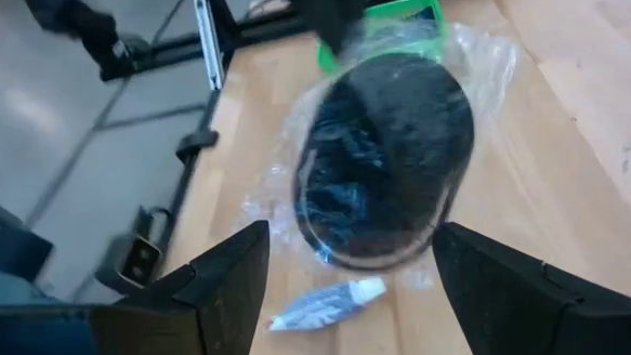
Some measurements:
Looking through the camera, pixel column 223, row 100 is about 525mm away.
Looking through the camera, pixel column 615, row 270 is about 244mm away.
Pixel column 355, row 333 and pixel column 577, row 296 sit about 227mm from each other.
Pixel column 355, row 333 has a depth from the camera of 265mm.
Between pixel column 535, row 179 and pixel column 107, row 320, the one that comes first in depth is pixel column 107, row 320.
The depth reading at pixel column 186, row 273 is 70mm.
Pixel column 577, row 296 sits 61mm from the camera.
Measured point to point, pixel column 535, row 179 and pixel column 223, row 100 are 415mm apart.
